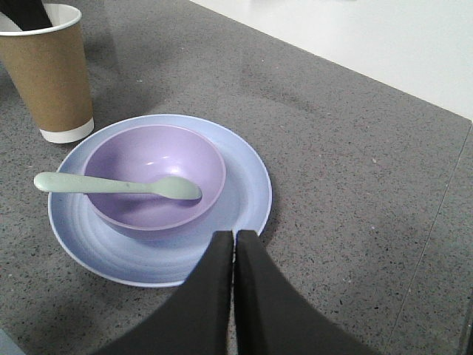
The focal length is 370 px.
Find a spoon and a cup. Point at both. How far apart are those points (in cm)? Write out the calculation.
Spoon: at (176, 188), depth: about 36.7 cm
Cup: at (43, 59), depth: about 34.2 cm
Difference in the image plane: about 16.9 cm
Depth difference = 36.7 - 34.2 = 2.5 cm
Straight-line distance = sqrt(difference in the image plane^2 + depth difference^2) = sqrt(16.9^2 + 2.5^2) = 17.1 cm
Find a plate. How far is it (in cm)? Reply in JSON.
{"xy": [161, 262], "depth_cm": 33.5}
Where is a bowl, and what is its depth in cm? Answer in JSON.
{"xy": [153, 151], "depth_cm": 40.7}
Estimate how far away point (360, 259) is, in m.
0.366
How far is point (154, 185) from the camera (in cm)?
35.9
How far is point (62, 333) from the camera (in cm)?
29.2
